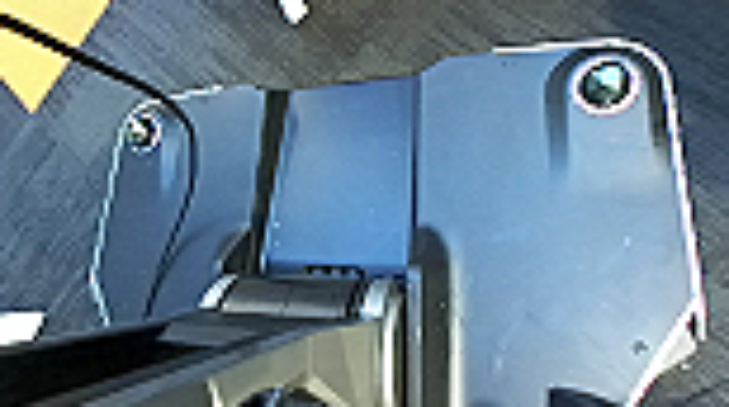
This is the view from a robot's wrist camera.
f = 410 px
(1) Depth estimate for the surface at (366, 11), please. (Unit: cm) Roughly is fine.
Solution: 74 centimetres
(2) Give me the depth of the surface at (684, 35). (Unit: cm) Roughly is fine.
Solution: 59 centimetres
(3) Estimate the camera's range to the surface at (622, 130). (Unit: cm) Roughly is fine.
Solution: 37 centimetres
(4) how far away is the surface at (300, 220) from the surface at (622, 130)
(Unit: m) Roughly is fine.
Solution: 0.32 metres
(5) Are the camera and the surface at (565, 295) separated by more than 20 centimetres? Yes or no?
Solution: yes
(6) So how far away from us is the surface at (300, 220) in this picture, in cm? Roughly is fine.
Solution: 46 centimetres
